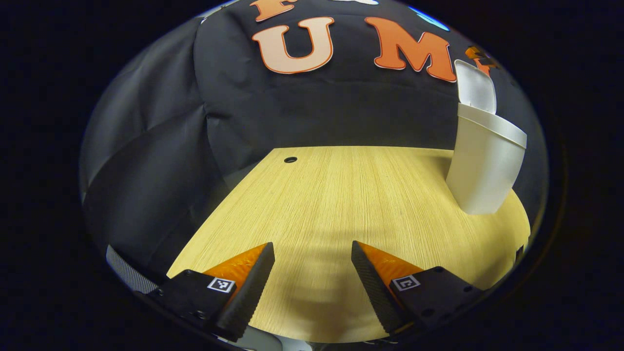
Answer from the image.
Input: Tell me the distance from the viewpoint to the spot at pixel (271, 235). In metres, please.
Output: about 0.263 m
Input: The spot at pixel (278, 172) vs the spot at pixel (231, 263): is the first one nearer the camera? True or false?
Output: false
Input: I need the depth offset of the spot at pixel (370, 253) relative to the spot at pixel (230, 274), please. In metres, please.
Output: about 0.030 m
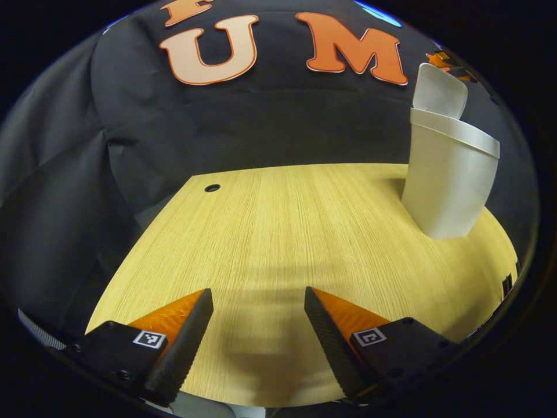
Input: Tell me the distance from the viewpoint to the spot at pixel (171, 162). In metres, please.
Output: about 0.554 m
Input: The spot at pixel (283, 259) vs the spot at pixel (276, 234): is the first one nearer the camera? True or false?
Output: true
Input: I need the depth offset of the spot at pixel (103, 200) relative to the spot at pixel (121, 305), please. In metres, please.
Output: about 0.226 m
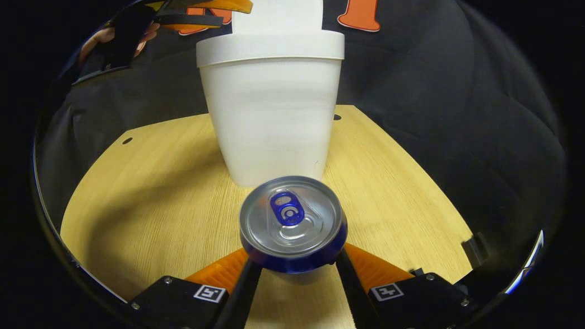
Input: Tell me the distance from the viewpoint to the white bin at (272, 120). In metres, please.
Output: about 0.218 m
Input: The spot at pixel (156, 165) vs the spot at pixel (435, 95): is the first one nearer the camera? True or false?
Output: true
Input: I need the depth offset of the spot at pixel (349, 46) relative to the spot at pixel (347, 184), please. In metres, please.
Output: about 0.156 m
